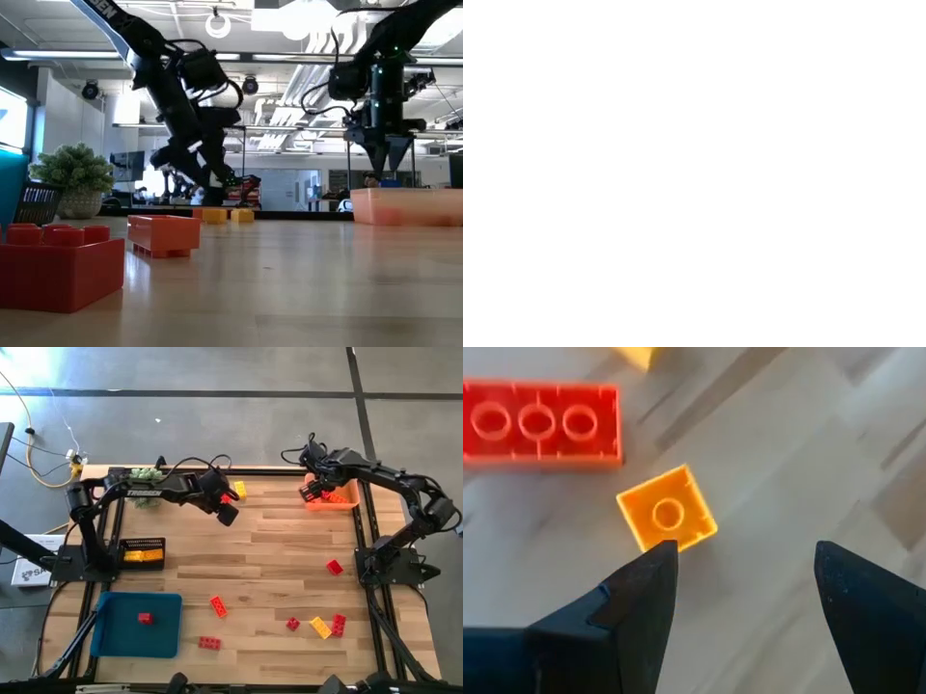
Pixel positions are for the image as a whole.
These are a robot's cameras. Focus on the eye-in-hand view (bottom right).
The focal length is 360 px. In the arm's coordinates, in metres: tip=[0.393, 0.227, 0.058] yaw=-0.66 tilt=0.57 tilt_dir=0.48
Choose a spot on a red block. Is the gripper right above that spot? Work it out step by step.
Red block: at (531, 422)
Spot straight below the gripper: (704, 558)
Error right in the picture ≈ -0.077 m
Error up in the picture ≈ 0.053 m
Picture right, in the arm's axes = (cos(yaw), sin(yaw)) = (cos(-0.66), sin(-0.66)) = (0.790, -0.613)
Picture up, in the arm's axes = (-sin(yaw), cos(yaw)) = (0.613, 0.790)
Move = error right · picture right + error up · picture up = -0.077 · (0.790, -0.613) + 0.053 · (0.613, 0.790) = (-0.028, 0.089) m
New position = tip + move = (0.393, 0.227) + (-0.028, 0.089) = (0.365, 0.316) m
Distance to move = √((-0.028)² + 0.089²) = 0.093 m
Lined up (within 0.02 m)? 0.093 ≥ 0.02, so no
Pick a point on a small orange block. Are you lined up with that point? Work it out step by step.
Small orange block: at (667, 511)
Spot straight below the gripper: (704, 558)
Error right in the picture ≈ -0.021 m
Error up in the picture ≈ 0.019 m
Picture right, in the arm's axes = (cos(yaw), sin(yaw)) = (cos(-0.66), sin(-0.66)) = (0.790, -0.613)
Picture up, in the arm's axes = (-sin(yaw), cos(yaw)) = (0.613, 0.790)
Move = error right · picture right + error up · picture up = -0.021 · (0.790, -0.613) + 0.019 · (0.613, 0.790) = (-0.005, 0.028) m
New position = tip + move = (0.393, 0.227) + (-0.005, 0.028) = (0.388, 0.255) m
Distance to move = √((-0.005)² + 0.028²) = 0.028 m
Lined up (within 0.02 m)? 0.028 ≥ 0.02, so no
